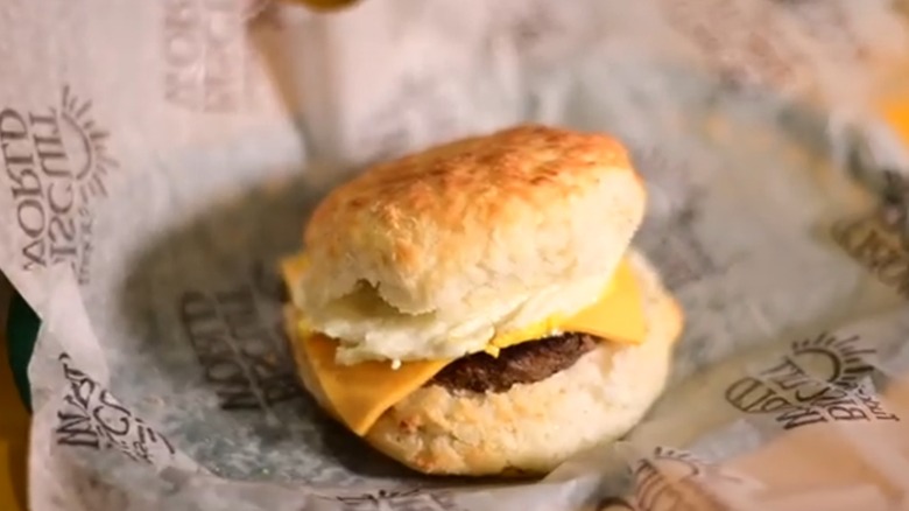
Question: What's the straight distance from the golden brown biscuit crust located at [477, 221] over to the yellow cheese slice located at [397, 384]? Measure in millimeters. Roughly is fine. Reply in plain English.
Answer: Estimated: 44 millimeters.

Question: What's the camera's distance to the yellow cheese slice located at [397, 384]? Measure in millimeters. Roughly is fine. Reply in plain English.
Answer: I'd say 431 millimeters.

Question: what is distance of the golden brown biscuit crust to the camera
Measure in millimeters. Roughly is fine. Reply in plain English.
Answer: Roughly 418 millimeters from the viewpoint.

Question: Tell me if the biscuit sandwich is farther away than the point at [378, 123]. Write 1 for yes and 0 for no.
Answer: 0

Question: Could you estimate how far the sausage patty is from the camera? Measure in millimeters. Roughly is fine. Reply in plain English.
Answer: Its depth is about 434 millimeters.

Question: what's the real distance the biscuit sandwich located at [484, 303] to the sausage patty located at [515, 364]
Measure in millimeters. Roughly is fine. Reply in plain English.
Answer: Just about 19 millimeters.

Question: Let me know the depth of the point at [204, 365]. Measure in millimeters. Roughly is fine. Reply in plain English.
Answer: 470 millimeters from the camera.

